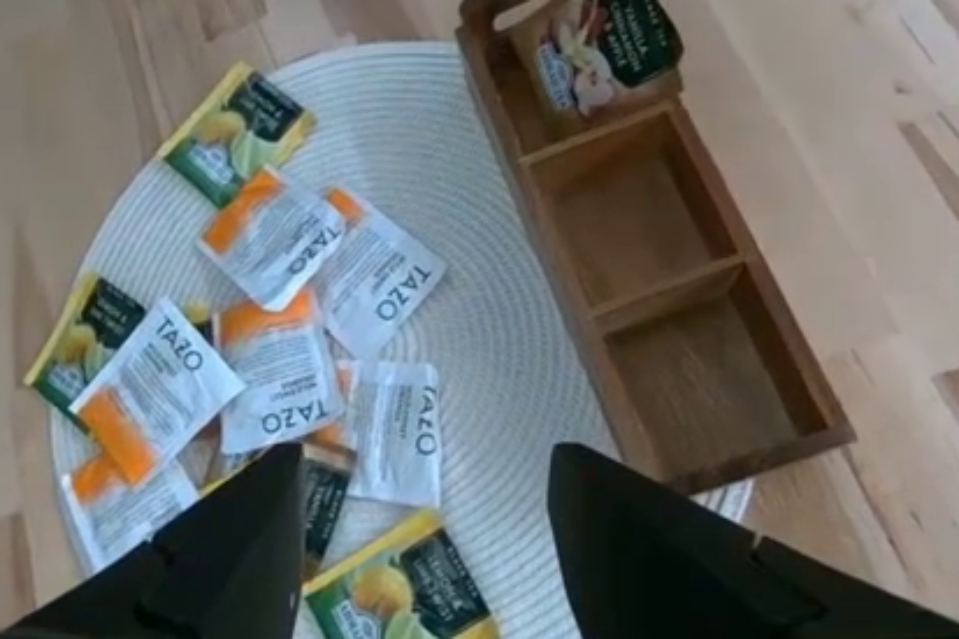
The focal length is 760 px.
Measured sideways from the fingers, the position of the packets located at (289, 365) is 52 mm left.
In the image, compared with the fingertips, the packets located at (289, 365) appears higher.
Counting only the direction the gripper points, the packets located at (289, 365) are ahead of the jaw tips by 258 mm.
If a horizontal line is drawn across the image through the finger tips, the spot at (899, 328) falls above it.
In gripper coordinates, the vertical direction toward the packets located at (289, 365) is down.
